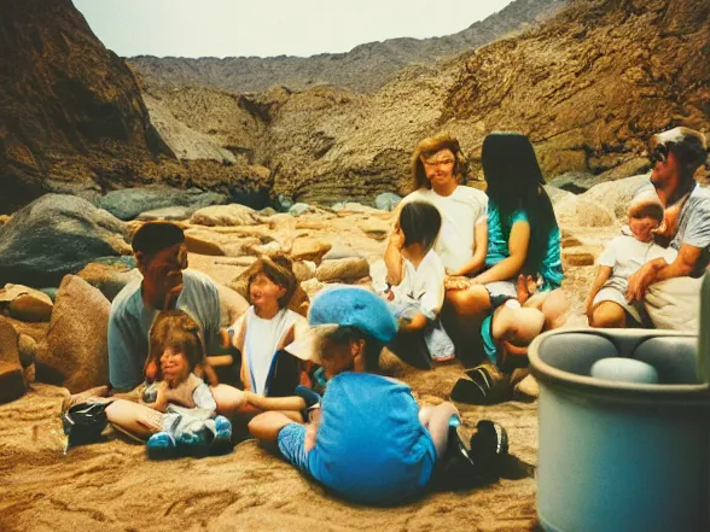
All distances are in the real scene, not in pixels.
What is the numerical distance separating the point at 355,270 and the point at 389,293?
0.82 ft

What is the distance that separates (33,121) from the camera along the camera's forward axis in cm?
319

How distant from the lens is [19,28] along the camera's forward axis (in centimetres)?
312

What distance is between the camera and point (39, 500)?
222 cm

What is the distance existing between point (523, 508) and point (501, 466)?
0.22 meters

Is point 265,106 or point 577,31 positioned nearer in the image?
point 577,31

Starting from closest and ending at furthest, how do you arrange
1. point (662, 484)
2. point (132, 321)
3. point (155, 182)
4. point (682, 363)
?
point (662, 484) < point (682, 363) < point (132, 321) < point (155, 182)

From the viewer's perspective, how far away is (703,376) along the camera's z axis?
164 centimetres

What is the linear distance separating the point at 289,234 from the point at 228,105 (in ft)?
6.19

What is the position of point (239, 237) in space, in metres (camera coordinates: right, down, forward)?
(-0.56, -0.14, 3.39)

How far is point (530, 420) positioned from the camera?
2.71m

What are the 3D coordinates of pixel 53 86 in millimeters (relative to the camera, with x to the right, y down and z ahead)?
(-1401, -837, 3223)

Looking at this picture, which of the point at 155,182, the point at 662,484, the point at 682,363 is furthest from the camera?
the point at 155,182

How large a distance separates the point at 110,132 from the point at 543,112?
2.13 m

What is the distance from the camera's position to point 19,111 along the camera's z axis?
10.3 feet

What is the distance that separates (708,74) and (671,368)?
5.12 feet

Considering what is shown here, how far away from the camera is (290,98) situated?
4.11 metres

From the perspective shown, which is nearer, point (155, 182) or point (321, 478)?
point (321, 478)

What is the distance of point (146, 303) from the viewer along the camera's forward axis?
2.85 metres

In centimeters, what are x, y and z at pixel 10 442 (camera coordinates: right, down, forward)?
(-133, 68, 269)

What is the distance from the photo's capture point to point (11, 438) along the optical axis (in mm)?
2709

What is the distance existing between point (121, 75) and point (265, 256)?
1.25 m

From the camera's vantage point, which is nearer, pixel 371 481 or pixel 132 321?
pixel 371 481
